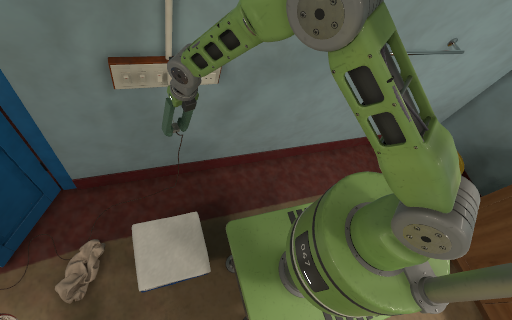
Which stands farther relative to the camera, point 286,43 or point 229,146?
point 229,146

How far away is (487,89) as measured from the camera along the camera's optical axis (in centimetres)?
204.1

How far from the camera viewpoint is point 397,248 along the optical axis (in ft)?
1.930

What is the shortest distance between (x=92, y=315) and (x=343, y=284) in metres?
1.253

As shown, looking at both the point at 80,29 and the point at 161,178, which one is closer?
the point at 80,29

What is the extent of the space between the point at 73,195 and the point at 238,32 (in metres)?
1.492

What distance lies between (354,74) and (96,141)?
120.0 centimetres

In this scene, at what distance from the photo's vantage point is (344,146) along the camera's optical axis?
219.9 cm

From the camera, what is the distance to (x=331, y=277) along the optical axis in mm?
675

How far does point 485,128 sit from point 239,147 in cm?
175.0

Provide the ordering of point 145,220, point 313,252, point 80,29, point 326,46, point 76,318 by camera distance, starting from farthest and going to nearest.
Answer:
1. point 145,220
2. point 76,318
3. point 80,29
4. point 313,252
5. point 326,46

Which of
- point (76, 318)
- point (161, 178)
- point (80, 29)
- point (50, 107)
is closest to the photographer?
point (80, 29)

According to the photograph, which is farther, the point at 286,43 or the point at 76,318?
the point at 76,318

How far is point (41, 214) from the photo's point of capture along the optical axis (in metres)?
1.472

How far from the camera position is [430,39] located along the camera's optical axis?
135.3 centimetres

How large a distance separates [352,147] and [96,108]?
174.7 centimetres

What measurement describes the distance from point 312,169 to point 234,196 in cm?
59.7

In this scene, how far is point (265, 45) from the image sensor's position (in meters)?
1.086

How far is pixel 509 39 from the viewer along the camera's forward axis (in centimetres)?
155.8

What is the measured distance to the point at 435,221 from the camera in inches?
19.13

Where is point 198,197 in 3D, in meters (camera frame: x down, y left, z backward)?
(0.221, 0.339, -1.753)

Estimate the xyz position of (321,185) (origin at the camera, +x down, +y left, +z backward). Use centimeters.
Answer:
(17.3, -44.3, -201.2)

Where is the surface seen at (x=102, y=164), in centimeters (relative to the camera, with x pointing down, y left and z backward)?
(2.2, 75.7, -146.6)
